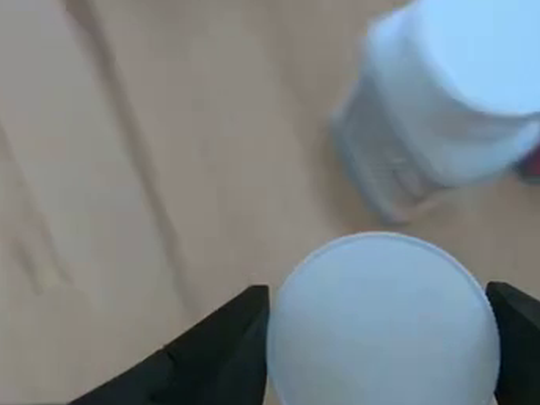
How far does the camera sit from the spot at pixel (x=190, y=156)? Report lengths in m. The spot at pixel (x=190, y=156) sits 0.18m from the camera.
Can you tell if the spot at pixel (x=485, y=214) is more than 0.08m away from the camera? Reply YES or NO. YES
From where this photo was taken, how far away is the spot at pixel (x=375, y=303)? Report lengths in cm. The estimated depth of the spot at pixel (x=375, y=303) from the camera is 9cm.
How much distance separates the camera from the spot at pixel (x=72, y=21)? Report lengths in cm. Measured from the camera, the spot at pixel (x=72, y=21) is 24cm away.
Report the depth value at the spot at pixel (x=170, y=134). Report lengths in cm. Along the camera's viewing axis, the spot at pixel (x=170, y=134) is 19cm out.
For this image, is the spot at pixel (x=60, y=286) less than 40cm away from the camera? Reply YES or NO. YES
